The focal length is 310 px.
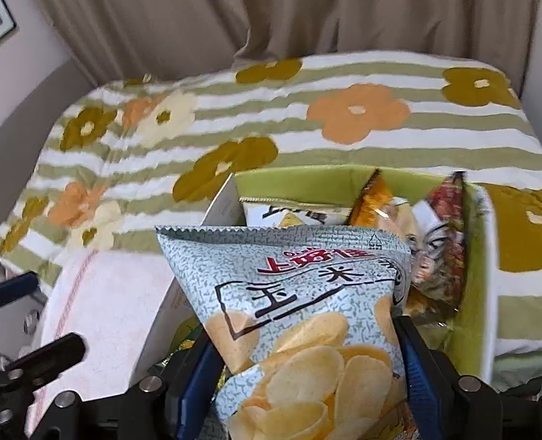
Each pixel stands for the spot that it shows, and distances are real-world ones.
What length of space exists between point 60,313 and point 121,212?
437 millimetres

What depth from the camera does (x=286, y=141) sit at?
0.818 m

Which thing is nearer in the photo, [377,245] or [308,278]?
[308,278]

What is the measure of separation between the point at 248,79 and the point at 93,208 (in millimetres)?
709

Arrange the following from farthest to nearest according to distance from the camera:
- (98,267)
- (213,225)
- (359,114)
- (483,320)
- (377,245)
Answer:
(359,114), (98,267), (213,225), (483,320), (377,245)

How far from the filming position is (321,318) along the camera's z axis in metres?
0.086

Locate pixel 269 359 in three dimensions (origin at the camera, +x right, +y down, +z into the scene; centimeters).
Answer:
(-0.1, 3.7, 7.7)

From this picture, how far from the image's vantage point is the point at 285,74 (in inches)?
40.29

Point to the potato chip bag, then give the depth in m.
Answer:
(302, 343), 0.079 m

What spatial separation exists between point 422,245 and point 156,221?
2.246 feet

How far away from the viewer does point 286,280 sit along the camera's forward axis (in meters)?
0.101

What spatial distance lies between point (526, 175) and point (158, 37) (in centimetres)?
158.4

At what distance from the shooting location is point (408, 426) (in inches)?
3.14

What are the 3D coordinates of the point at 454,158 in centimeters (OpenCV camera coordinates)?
(40.8, -14.8, 60.7)

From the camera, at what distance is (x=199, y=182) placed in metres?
0.815

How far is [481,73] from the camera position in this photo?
761mm

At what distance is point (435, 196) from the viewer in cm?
22.1

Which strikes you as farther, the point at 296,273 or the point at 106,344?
the point at 106,344
